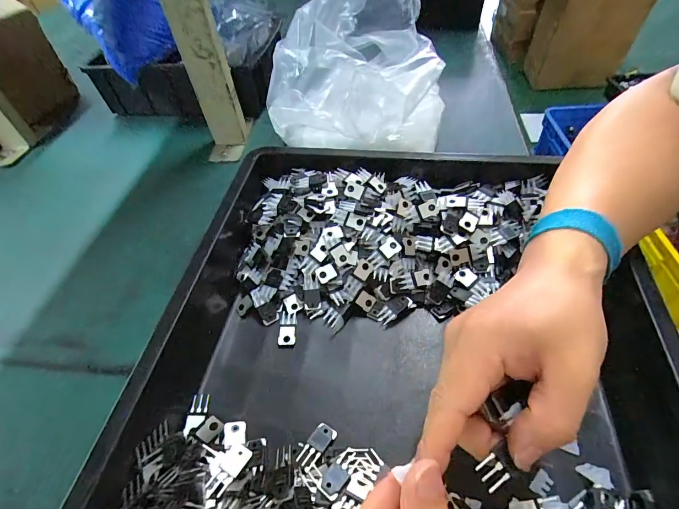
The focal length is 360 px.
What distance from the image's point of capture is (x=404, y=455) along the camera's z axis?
0.876 feet

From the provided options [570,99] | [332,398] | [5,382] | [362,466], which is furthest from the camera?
[570,99]

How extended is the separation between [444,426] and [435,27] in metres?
0.819

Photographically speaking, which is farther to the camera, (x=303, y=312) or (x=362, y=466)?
(x=303, y=312)

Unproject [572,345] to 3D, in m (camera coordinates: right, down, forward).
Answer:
(0.119, 0.046, 0.182)

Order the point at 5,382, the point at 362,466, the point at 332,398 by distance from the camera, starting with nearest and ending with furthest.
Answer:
the point at 362,466
the point at 332,398
the point at 5,382

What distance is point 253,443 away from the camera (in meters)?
0.278

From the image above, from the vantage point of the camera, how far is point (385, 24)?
47.7 centimetres

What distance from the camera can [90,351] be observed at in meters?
0.351

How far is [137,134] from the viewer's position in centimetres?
61.0

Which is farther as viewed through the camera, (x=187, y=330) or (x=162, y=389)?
(x=187, y=330)

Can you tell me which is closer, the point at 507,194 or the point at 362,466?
the point at 362,466

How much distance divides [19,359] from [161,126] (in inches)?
15.76

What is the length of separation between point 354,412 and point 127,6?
0.652 m

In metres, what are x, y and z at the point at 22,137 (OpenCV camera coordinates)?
(-0.509, -0.187, 0.587)

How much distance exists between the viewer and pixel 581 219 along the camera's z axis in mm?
231

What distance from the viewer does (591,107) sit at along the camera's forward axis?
4.934ft

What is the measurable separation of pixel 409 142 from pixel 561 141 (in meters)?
1.437

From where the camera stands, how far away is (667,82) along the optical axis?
0.285 metres

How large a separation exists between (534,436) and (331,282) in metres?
0.206

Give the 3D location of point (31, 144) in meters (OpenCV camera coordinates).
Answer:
(-0.512, -0.183, 0.607)

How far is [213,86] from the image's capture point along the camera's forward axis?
49.4 centimetres

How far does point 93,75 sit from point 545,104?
216.5cm
